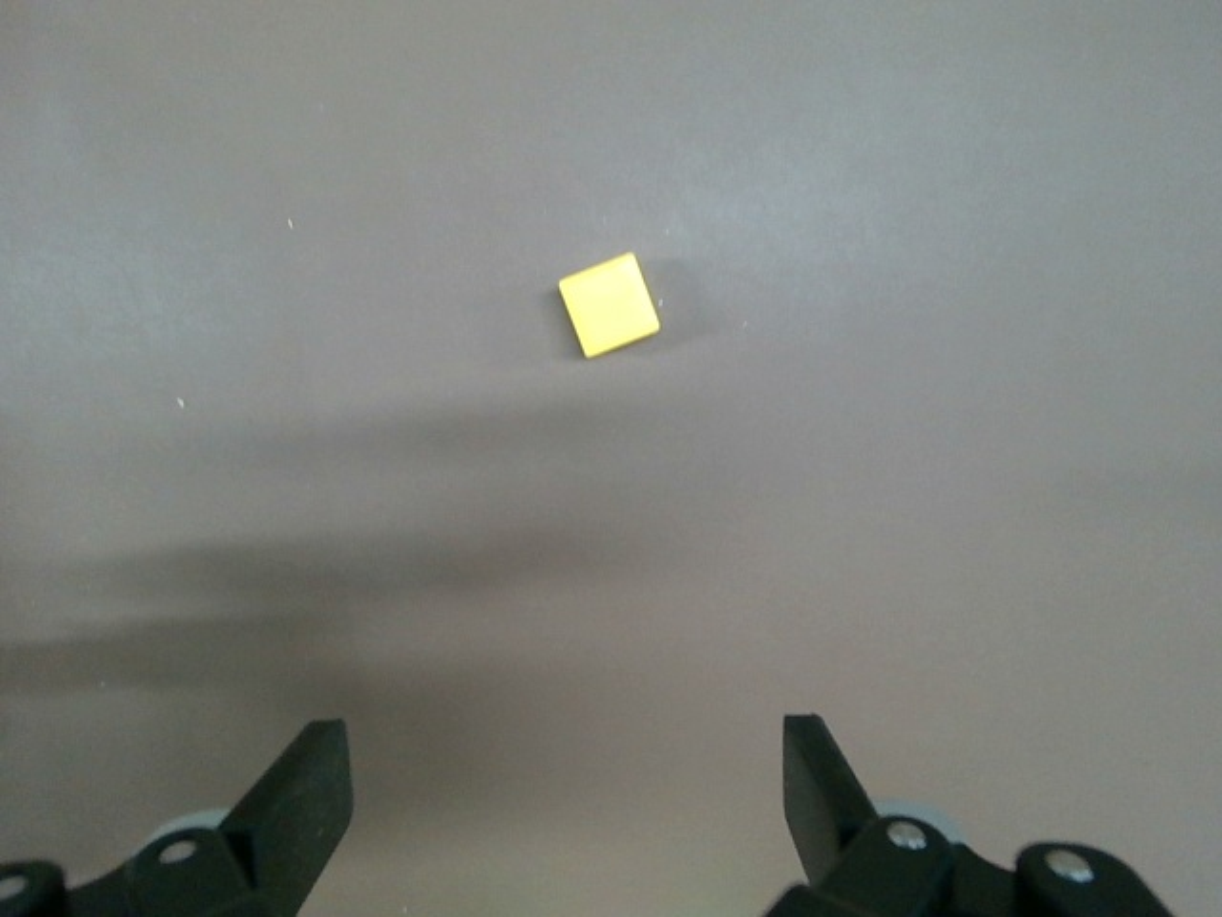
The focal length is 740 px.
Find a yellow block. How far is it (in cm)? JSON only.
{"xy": [608, 304], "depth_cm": 46.0}
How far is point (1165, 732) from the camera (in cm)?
55.0
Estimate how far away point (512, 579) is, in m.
0.54
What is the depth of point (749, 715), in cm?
55.7
